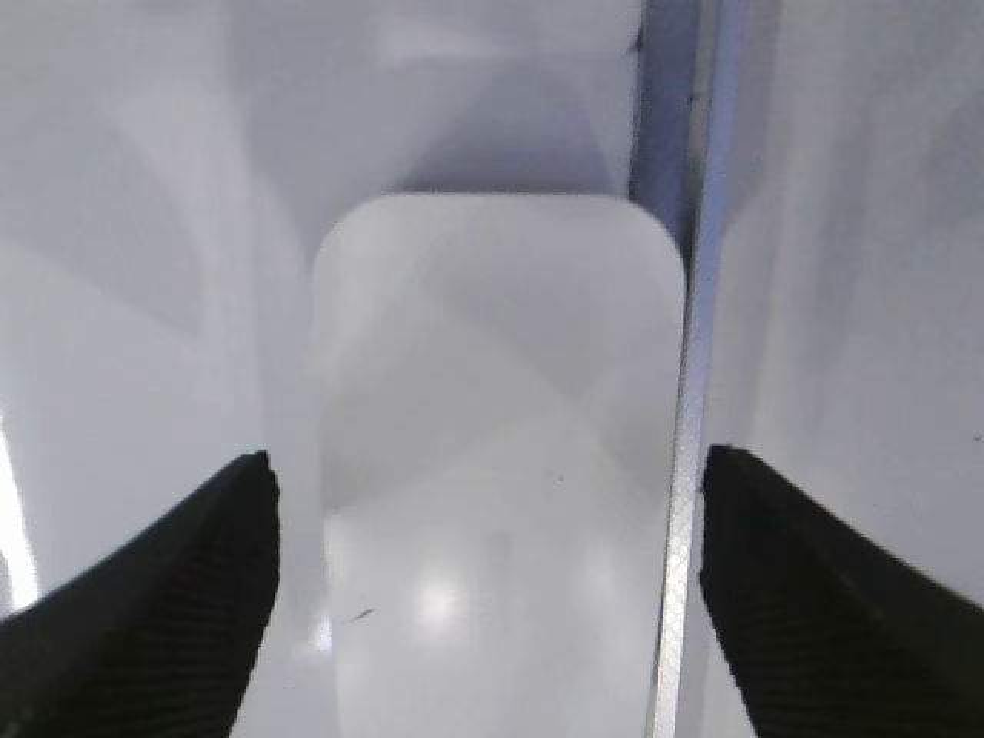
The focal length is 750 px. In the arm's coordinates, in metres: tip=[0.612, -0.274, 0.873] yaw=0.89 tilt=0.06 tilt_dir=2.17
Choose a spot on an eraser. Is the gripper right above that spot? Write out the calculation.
Eraser: pixel (492, 354)
Where the gripper would land: (485, 463)
Offset right in the image ≈ 0.001 m
Offset up in the image ≈ 0.020 m
Image right, in the arm's axes = (cos(yaw), sin(yaw)) = (cos(0.89), sin(0.89)) = (0.629, 0.777)
Image up, in the arm's axes = (-sin(yaw), cos(yaw)) = (-0.777, 0.629)
Move = offset right * image right + offset up * image up = 0.001 * (0.629, 0.777) + 0.020 * (-0.777, 0.629) = (-0.015, 0.013) m
Target = tip + move = (0.612, -0.274) + (-0.015, 0.013) = (0.597, -0.261) m
Distance to move = sqrt((-0.015)^2 + 0.013^2) = 0.01985 m
Lined up (within 0.02 m)? 0.01985 < 0.02, so yes
